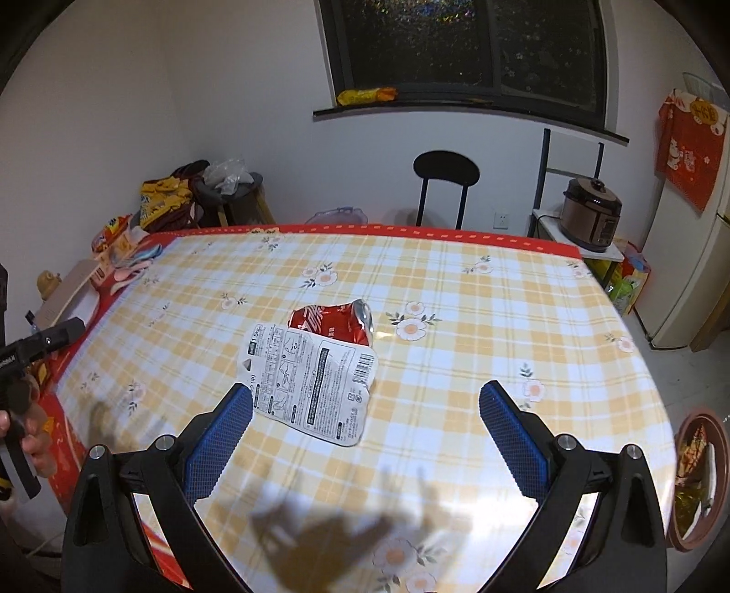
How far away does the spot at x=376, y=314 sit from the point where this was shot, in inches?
About 15.2 in.
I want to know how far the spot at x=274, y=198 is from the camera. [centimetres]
About 134.4 cm.
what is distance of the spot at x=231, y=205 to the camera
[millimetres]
About 1302 mm.
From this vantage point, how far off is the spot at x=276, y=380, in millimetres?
About 299 mm.
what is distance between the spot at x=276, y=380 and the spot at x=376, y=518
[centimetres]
About 18.4 cm.
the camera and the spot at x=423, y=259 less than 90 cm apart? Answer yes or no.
Yes.
